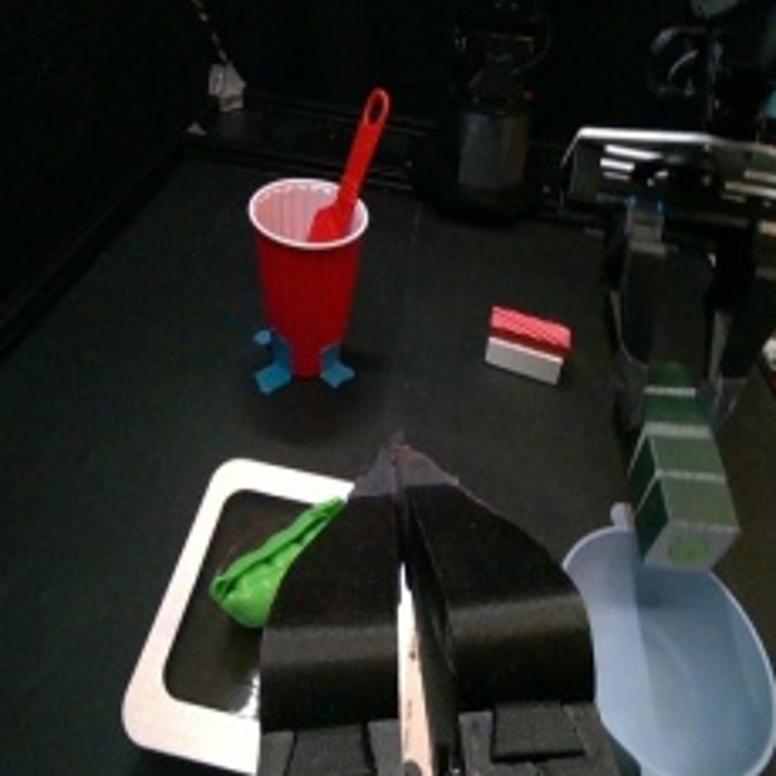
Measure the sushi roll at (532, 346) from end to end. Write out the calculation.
Actual size ≈ 7.1 cm
Endpoints: (490, 335), (565, 356)
Size in the image = √((565 − 490)² + (356 − 335)²) = 78 px
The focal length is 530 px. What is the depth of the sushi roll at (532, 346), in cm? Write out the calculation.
Distance = focal length × actual size / size in the image = 530 × 7.1 / 78 = 48.2 cm
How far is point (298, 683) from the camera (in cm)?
6.9
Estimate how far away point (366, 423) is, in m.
0.459
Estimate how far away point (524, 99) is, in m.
0.680
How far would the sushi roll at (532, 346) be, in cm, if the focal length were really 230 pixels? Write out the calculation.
Distance = focal length × actual size / size in the image = 230 × 7.1 / 78 = 20.9 cm
